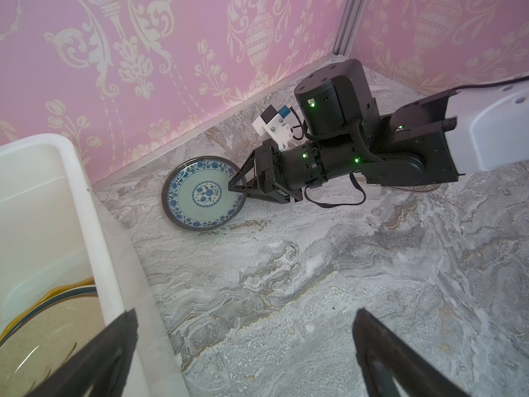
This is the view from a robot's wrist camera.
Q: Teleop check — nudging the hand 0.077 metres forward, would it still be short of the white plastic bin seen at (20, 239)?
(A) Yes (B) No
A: (A)
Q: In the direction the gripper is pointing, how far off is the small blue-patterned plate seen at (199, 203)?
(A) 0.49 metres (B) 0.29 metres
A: (B)
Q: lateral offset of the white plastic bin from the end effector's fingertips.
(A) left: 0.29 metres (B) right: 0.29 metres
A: (A)
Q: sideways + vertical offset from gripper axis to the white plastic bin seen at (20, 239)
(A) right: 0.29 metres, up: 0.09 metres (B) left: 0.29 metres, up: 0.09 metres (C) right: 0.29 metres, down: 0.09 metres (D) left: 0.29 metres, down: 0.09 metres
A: (D)
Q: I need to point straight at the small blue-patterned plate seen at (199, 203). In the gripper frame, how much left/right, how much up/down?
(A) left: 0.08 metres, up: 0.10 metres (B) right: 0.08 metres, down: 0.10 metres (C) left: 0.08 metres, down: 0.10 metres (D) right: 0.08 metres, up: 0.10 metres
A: (C)
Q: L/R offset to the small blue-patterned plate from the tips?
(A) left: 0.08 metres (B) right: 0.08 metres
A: (A)
